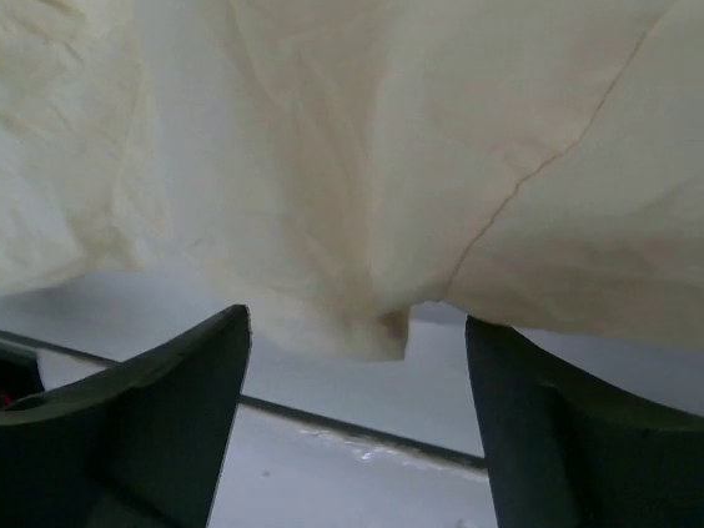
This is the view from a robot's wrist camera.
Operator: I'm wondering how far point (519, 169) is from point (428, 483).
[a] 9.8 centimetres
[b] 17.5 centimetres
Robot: b
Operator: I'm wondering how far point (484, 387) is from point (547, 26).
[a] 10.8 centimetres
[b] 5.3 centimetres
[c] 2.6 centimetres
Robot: a
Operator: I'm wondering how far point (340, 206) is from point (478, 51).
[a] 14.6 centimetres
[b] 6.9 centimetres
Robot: b
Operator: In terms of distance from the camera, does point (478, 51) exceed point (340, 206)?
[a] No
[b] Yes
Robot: a
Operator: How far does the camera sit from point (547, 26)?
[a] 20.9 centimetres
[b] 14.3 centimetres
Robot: b
